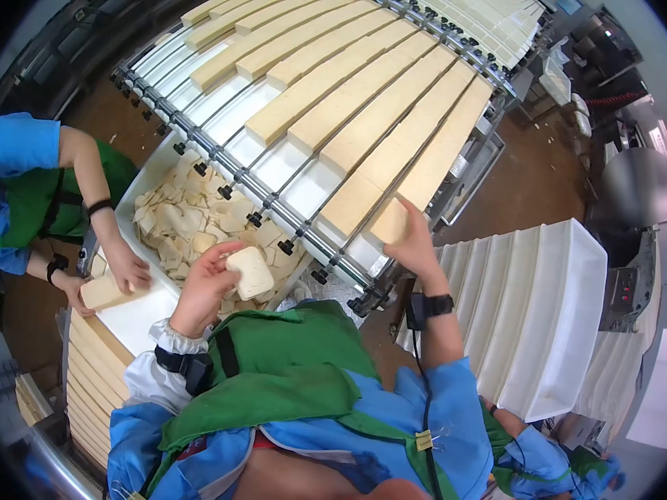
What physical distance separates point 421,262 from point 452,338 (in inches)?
6.13

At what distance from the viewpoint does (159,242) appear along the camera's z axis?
0.686m

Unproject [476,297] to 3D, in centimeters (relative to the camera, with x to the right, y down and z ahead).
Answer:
(60.4, 20.4, 95.5)

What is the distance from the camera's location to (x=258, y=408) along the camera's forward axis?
206 mm

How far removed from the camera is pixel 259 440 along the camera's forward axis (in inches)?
7.19

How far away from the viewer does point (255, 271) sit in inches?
15.22

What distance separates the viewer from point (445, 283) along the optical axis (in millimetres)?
439

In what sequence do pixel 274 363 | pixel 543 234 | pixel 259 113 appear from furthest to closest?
pixel 543 234
pixel 259 113
pixel 274 363

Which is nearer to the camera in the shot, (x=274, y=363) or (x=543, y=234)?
(x=274, y=363)

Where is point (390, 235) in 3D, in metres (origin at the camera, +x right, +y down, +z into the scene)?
(0.112, -0.029, 0.500)

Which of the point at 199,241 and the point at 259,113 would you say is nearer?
the point at 259,113

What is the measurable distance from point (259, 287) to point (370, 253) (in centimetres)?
26.7

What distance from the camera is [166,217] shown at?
2.192 ft

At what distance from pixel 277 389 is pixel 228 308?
60.4cm

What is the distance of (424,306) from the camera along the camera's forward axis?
437 millimetres

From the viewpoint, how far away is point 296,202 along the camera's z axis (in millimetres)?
557

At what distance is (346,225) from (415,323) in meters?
0.231

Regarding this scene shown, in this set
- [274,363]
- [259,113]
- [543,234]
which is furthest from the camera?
[543,234]

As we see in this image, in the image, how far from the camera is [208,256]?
1.177ft

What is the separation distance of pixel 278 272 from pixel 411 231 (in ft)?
1.536

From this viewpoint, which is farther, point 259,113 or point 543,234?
point 543,234

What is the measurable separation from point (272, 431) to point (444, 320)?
34.9 centimetres

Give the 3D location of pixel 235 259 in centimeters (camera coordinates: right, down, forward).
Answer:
(-15.5, 1.6, 38.3)
